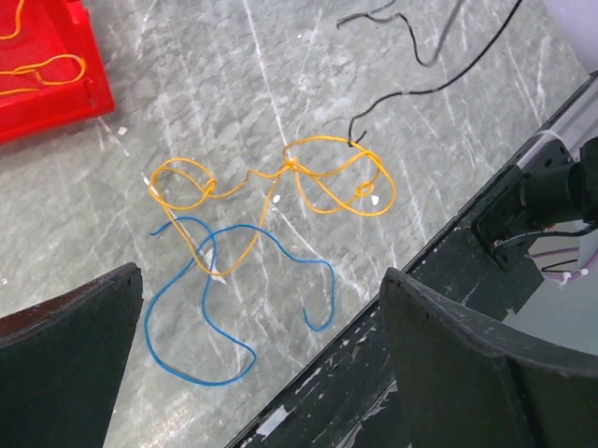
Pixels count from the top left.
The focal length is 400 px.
From the viewpoint of this photo, the spot at x=505, y=385 is 2.7 inches away.
The estimated depth of the spot at x=179, y=297 from the camera is 12.6 inches.
Comparing the spot at x=271, y=98 and the spot at x=428, y=96, the more distant object is the spot at x=428, y=96.
The spot at x=435, y=103 is at a depth of 18.5 inches.
By my estimate, the spot at x=333, y=36 is 16.7 inches from the camera.
In this image, the depth of the spot at x=247, y=417 is roughly 12.9 inches.
The spot at x=428, y=96 and the spot at x=505, y=385 are 17.6 inches apart.
The direct distance between the spot at x=179, y=297 and the spot at x=333, y=36 works out to 12.0 inches.
